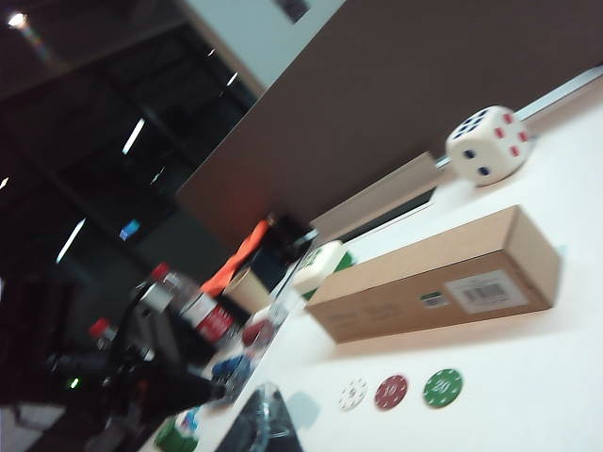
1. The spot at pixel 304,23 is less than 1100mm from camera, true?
no
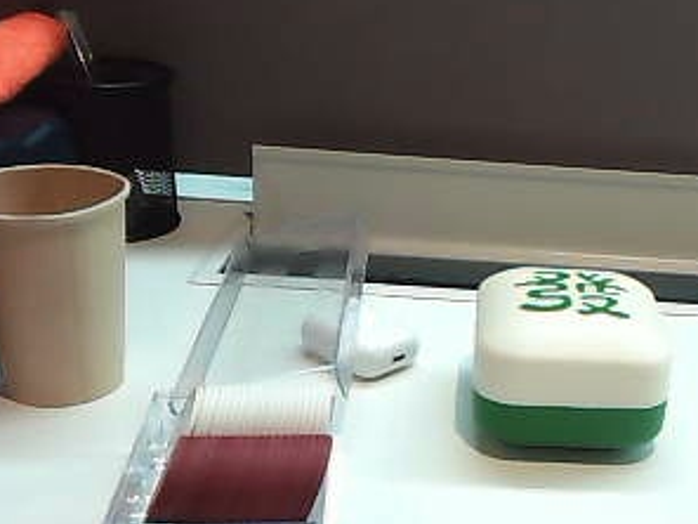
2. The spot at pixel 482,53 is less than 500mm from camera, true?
no
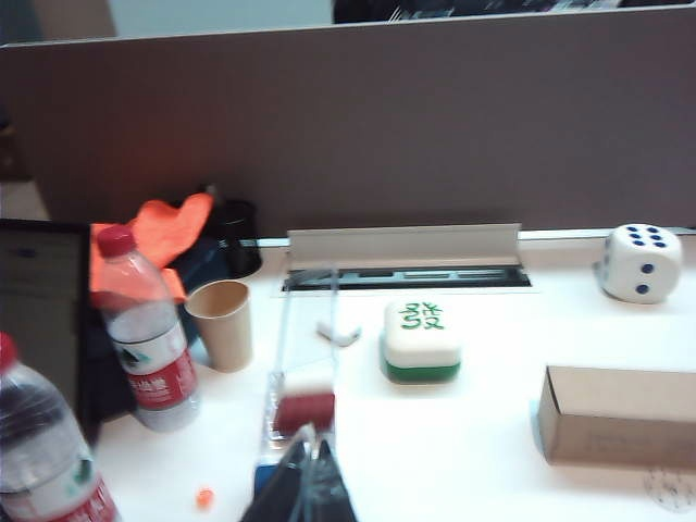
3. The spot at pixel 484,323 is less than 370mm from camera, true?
no
